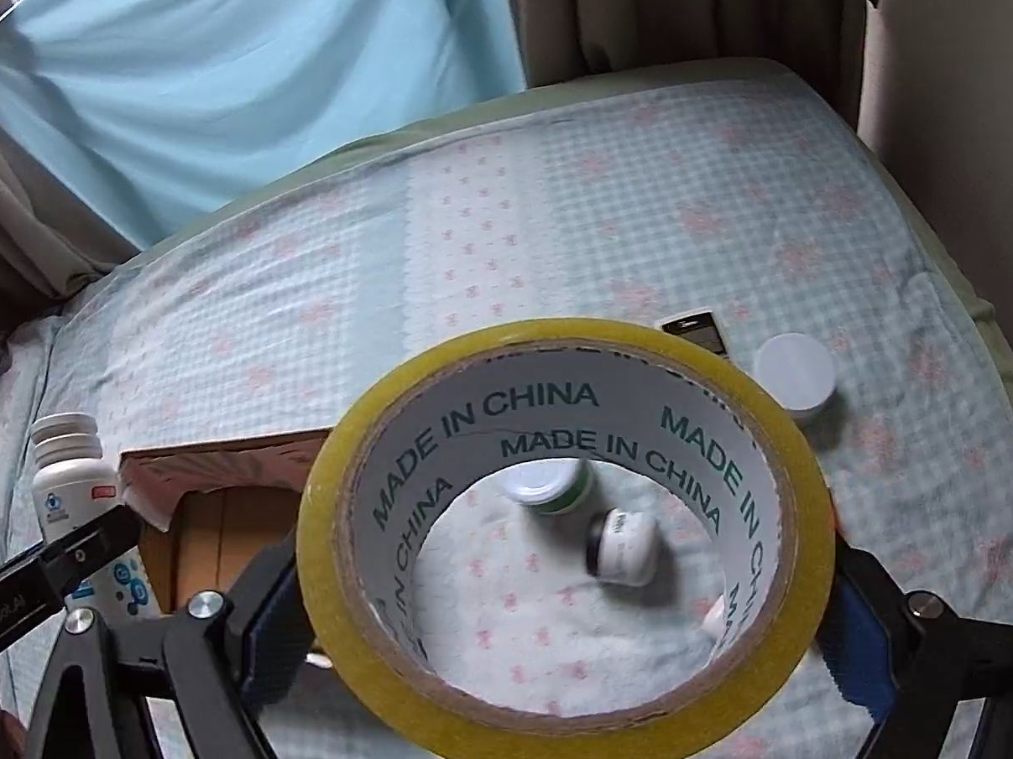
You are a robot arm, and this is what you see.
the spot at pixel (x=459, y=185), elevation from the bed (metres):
0.000
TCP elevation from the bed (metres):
0.271
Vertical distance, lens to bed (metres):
0.399
